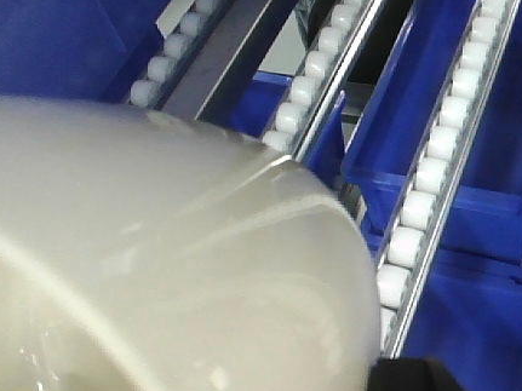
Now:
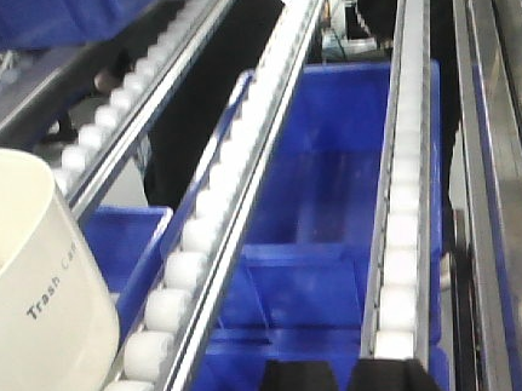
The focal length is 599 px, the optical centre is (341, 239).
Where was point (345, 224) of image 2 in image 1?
[521, 140]
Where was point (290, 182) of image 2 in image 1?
hidden
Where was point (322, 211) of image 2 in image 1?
[499, 119]
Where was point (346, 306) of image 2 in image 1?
[510, 242]
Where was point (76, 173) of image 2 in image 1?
[292, 132]
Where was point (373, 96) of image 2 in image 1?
out of view
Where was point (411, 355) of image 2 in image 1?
out of view
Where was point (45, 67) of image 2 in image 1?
out of view
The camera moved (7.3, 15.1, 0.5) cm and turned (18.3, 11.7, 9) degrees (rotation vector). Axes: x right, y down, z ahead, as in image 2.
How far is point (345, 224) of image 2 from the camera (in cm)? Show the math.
Match in image 1: (521, 140)
Lens distortion: small
Without the rotation = (521, 140) rotated by (-18.3, -11.7, -9) degrees = (390, 316)
Parallax in y = 316 - 224 = 92 px
Pixels from centre = 316 - 239 = 77 px
Depth = (focal length * move down - pixels from centre * move ahead) / parallax = (599 * 15.1 - 77 * 0.5) / 92 = (9044.9 - 38.5) / 92 = 9006.4 / 92 = 97.9 cm
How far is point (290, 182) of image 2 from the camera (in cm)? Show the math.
Match in image 1: hidden, so can't triangulate
Depth by eye ~ 108.0 cm
